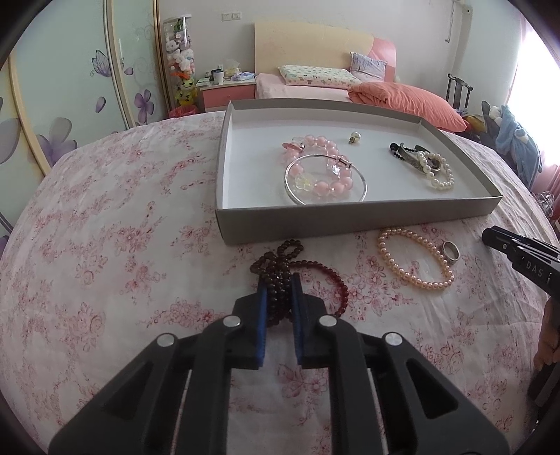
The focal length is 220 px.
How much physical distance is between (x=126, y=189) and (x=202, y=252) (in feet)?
0.424

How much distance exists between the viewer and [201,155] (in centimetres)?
21.9

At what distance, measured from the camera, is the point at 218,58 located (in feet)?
4.825

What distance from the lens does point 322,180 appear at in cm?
18.3

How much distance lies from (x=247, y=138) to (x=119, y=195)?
0.526 feet

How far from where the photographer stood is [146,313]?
0.360 ft

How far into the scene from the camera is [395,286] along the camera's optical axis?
0.422 ft

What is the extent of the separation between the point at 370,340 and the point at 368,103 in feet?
4.643

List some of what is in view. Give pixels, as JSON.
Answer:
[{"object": "dark bead strand", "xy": [280, 286]}]

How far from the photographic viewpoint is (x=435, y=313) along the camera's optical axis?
0.114 metres

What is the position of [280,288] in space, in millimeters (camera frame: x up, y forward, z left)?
(-33, 114, -1)

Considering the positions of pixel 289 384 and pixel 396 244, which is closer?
pixel 289 384

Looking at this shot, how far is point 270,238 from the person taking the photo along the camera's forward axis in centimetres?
14.4

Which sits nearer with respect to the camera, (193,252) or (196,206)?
(193,252)

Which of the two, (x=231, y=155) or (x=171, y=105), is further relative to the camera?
(x=171, y=105)

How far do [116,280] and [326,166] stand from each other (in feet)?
0.670

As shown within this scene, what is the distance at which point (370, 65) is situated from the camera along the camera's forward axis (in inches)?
59.24

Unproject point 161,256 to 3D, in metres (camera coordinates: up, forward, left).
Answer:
(-0.020, 0.137, 0.084)
